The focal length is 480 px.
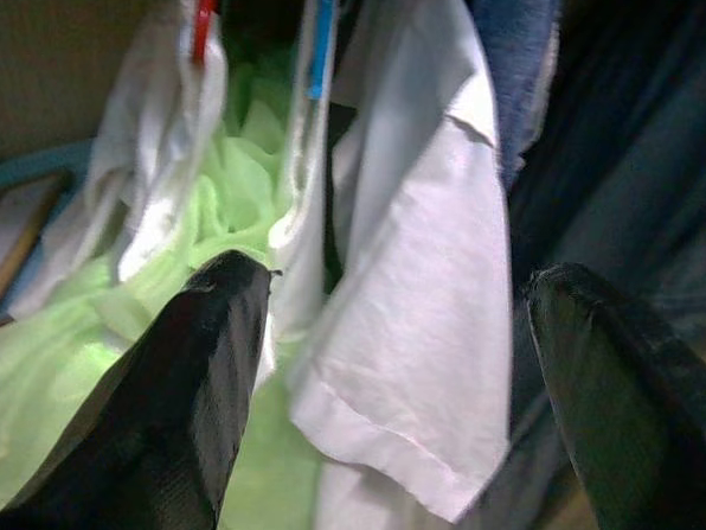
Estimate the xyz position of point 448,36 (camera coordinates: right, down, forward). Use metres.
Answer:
(0.044, -0.105, 0.221)

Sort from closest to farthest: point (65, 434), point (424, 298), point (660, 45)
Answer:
point (65, 434)
point (424, 298)
point (660, 45)

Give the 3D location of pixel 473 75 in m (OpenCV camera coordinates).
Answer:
(0.049, -0.078, 0.197)

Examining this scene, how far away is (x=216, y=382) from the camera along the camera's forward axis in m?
0.069

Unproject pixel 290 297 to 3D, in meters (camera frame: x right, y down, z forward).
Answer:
(-0.037, 0.019, 0.288)

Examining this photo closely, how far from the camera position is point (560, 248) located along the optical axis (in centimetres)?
40.0

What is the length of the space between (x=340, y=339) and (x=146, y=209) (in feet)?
0.450

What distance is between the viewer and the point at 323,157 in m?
0.272

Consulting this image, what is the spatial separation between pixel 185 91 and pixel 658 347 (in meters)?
0.217

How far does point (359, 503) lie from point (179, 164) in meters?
0.219

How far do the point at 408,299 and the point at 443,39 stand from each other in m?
0.123

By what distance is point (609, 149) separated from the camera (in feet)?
1.202

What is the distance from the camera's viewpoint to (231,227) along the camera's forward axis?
26.9 centimetres

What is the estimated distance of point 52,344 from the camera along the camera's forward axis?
1.097ft

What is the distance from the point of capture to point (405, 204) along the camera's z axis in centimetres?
20.5

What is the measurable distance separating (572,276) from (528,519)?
18.78 inches

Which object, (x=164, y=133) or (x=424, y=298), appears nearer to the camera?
(x=424, y=298)

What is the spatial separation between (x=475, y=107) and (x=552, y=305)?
4.83 inches

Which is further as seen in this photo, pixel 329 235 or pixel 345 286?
pixel 329 235

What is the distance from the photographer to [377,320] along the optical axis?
21.4 cm

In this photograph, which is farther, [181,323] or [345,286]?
[345,286]

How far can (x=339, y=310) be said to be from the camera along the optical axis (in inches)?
8.78

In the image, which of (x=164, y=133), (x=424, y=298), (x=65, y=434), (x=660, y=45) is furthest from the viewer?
(x=660, y=45)
